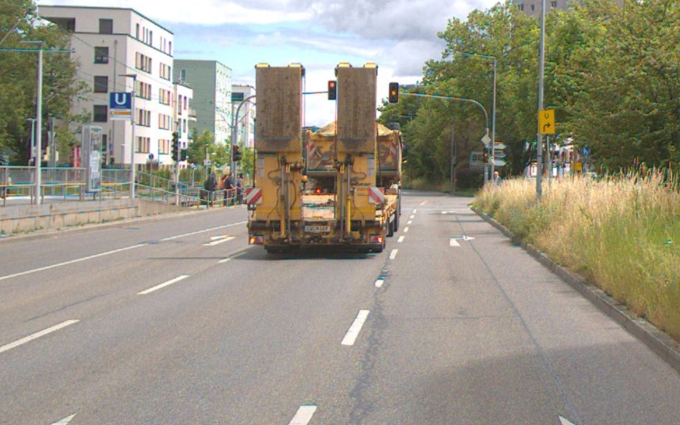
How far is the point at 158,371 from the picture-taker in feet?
32.5

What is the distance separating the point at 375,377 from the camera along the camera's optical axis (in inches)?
376

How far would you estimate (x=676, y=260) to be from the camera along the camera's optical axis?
11569mm

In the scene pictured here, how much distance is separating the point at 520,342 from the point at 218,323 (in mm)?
3501

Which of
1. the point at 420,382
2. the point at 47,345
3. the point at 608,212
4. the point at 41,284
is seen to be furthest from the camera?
the point at 41,284

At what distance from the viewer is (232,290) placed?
17.2 meters

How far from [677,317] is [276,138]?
1299 cm

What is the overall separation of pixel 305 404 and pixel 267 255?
1648 centimetres

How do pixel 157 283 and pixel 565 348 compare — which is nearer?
pixel 565 348

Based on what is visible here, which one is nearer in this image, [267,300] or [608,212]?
[267,300]

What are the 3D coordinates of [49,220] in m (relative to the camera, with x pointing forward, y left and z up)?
(33.25, 7.51, -0.19)

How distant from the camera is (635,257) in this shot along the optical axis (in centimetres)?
1359

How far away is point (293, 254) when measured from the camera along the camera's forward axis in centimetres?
2496

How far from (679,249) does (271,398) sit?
19.7 feet

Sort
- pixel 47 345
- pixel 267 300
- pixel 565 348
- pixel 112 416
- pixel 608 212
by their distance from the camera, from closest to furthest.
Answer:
pixel 112 416 → pixel 565 348 → pixel 47 345 → pixel 267 300 → pixel 608 212

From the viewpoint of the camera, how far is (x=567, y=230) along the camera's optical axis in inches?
806

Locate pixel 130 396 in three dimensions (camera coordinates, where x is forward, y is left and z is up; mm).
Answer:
(8857, 1447, -1221)

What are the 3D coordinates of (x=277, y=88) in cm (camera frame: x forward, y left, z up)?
(2268, 114, 218)

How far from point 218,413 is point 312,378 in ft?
5.17

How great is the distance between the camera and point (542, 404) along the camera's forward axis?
27.0 ft

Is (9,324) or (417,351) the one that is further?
(9,324)

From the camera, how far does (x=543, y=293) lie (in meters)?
16.1

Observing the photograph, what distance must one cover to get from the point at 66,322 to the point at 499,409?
6.62 meters
